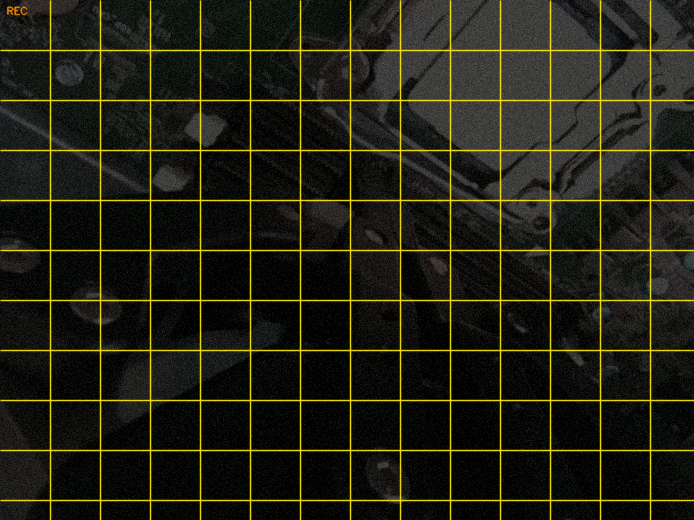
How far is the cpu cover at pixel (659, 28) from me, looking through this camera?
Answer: 0.148 meters.
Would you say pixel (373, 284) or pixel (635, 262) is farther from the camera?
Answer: Pixel (635, 262).
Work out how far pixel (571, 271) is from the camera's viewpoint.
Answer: 0.202 meters.
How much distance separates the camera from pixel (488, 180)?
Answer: 0.175 meters.
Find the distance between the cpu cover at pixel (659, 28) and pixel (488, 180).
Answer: 0.060 meters.
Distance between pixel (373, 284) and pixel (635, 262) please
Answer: 0.138 meters.
